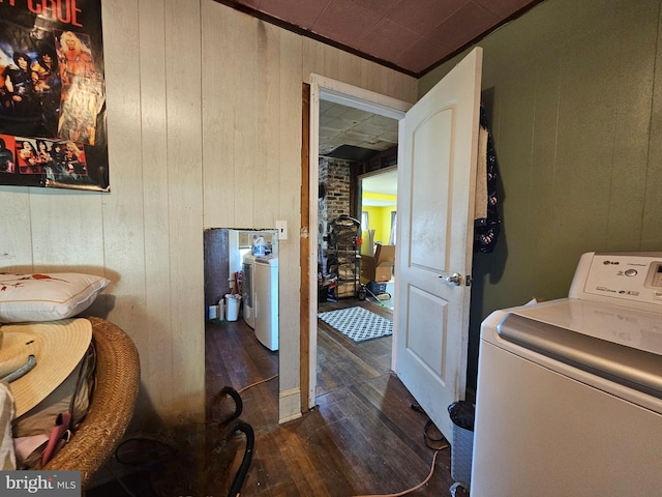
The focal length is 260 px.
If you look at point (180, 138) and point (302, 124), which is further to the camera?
point (302, 124)

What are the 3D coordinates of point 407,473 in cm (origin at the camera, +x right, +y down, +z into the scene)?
(37, 110, 128)

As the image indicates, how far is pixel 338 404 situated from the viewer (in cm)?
177

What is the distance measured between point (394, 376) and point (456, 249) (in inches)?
50.6

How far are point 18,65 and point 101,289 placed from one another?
915mm

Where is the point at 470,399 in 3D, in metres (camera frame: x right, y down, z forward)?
(0.91, 0.98, 1.70)

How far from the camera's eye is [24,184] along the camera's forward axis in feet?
3.37

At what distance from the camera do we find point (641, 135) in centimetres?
109

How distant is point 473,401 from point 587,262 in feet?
3.40

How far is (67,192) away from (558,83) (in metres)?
2.36

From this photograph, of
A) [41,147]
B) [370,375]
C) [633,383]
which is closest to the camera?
[633,383]

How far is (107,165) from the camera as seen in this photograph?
1157 mm

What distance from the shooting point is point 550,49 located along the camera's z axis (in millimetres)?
1347

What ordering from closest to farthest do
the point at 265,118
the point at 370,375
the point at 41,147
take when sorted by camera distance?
the point at 41,147 < the point at 265,118 < the point at 370,375

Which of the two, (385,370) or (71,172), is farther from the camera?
(385,370)

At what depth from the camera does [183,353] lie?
134cm

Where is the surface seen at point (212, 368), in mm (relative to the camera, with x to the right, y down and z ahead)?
(-640, 645, 1410)

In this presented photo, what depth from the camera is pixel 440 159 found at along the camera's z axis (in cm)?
157

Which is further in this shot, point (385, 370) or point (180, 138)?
point (385, 370)

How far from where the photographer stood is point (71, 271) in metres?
1.12

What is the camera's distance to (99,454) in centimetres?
63

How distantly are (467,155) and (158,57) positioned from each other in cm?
157

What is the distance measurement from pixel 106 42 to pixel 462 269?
1.96 m
